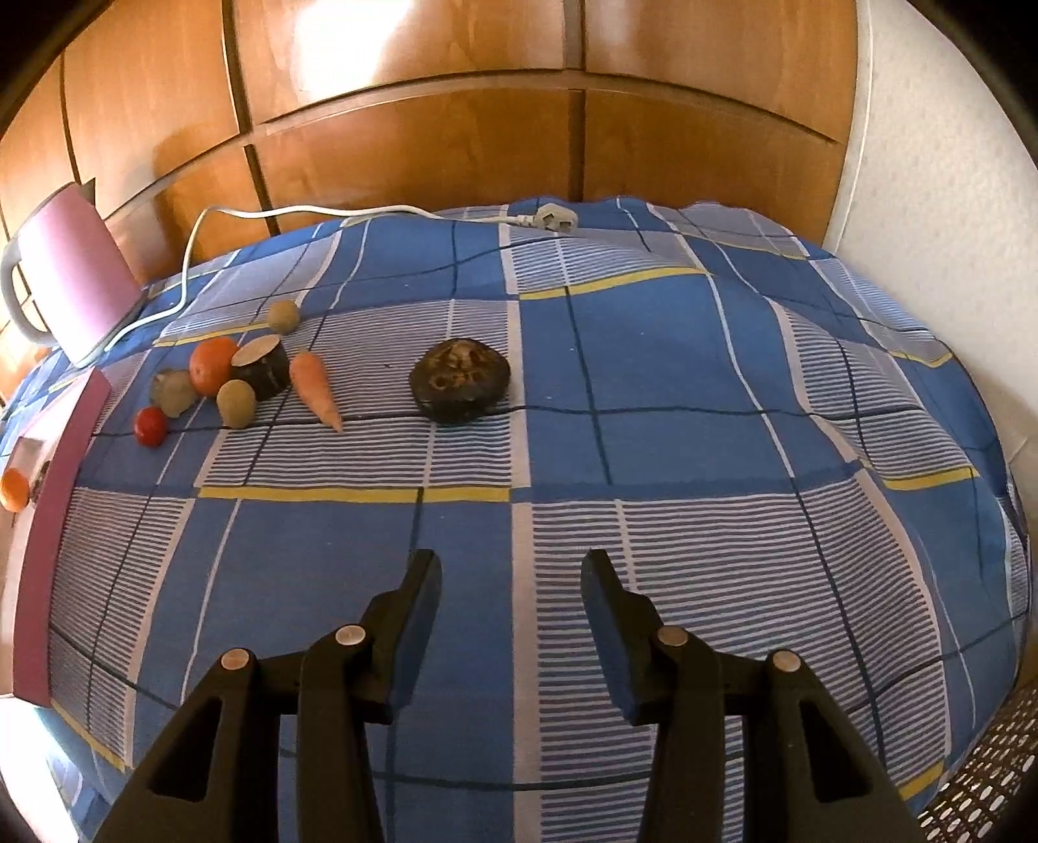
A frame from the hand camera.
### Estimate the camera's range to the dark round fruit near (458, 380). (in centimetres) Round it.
17 cm

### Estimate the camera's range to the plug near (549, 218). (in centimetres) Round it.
30 cm

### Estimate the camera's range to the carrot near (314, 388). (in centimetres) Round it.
19 cm

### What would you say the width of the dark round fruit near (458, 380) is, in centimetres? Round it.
5 cm

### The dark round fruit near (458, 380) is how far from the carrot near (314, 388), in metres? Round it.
0.08 m

